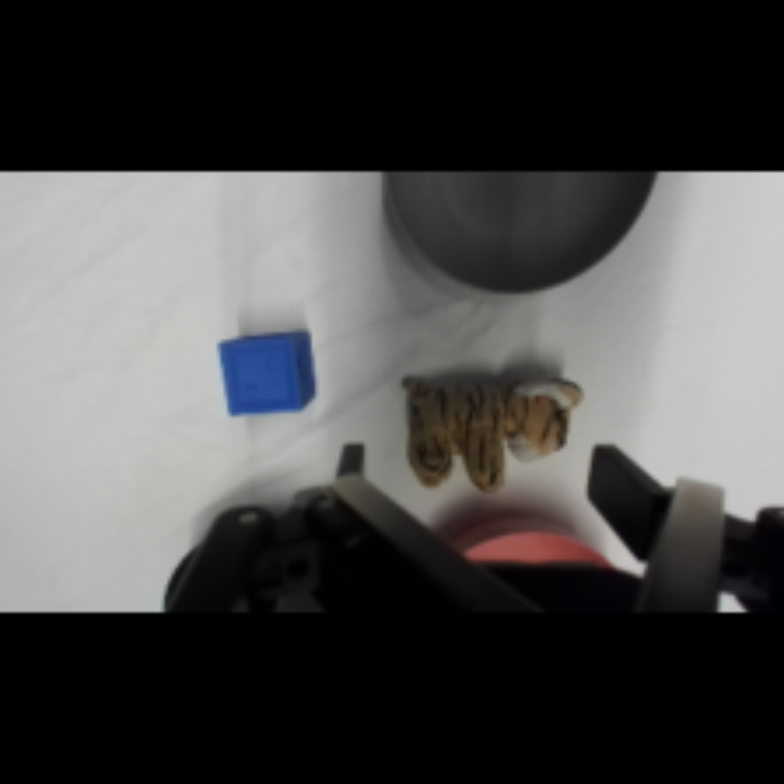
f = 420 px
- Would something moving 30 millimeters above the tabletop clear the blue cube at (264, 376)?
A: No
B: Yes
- A
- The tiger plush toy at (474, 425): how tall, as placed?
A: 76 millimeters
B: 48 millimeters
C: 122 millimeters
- A
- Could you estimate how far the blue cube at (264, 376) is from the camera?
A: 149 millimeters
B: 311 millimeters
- B
